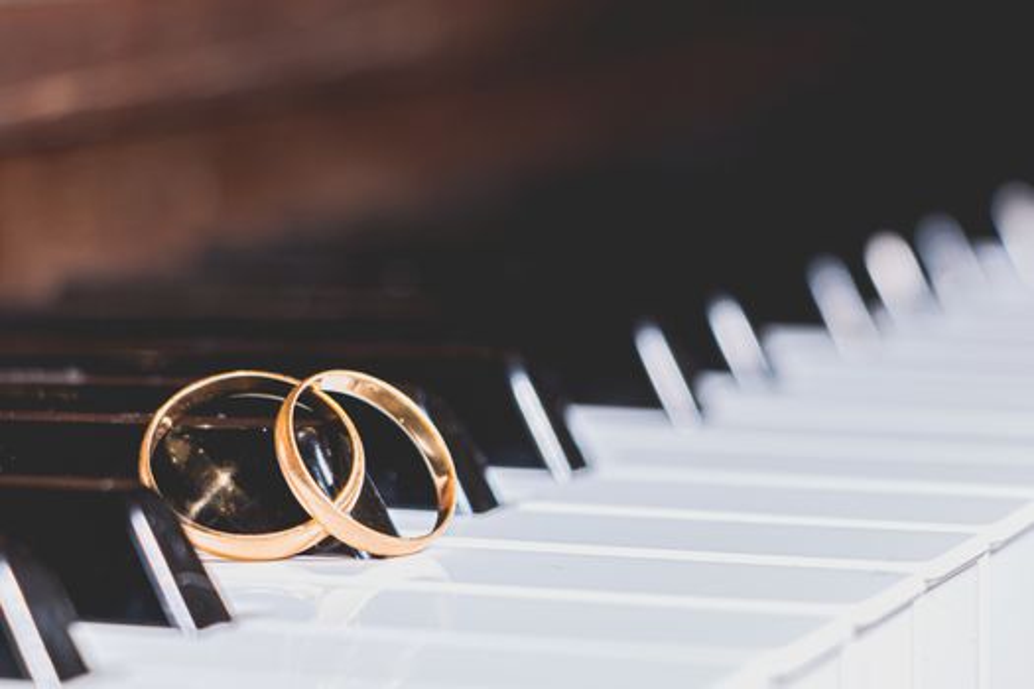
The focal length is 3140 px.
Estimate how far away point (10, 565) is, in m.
0.241
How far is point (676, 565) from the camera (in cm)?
26.8
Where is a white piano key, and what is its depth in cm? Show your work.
Position in the image: (580, 577)
Opposite edges: (213, 571), (899, 583)
Apparent size = √((899 − 213)² + (583 − 571)²) = 686 px
Real size ≈ 5.8 cm
Depth = focal length × real size ÷ apparent size = 3140 × 5.8 ÷ 686 = 26.5 cm
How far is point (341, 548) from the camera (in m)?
0.274
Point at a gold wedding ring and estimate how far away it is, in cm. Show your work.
Position in the image: (292, 473)
Opposite edges: (170, 398), (325, 532)
Apparent size = √((325 − 170)² + (532 − 398)²) = 205 px
Real size ≈ 1.8 cm
Depth = focal length × real size ÷ apparent size = 3140 × 1.8 ÷ 205 = 27.6 cm
